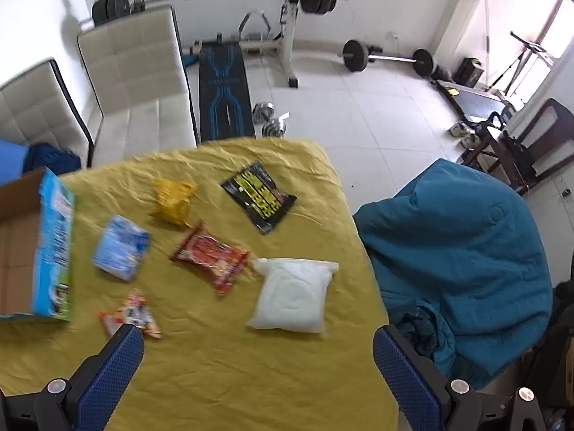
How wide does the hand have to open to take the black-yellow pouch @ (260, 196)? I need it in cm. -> roughly 7.2 centimeters
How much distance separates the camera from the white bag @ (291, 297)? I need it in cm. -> roughly 35.5 centimeters
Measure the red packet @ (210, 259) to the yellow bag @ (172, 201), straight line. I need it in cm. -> roughly 12.0 centimeters
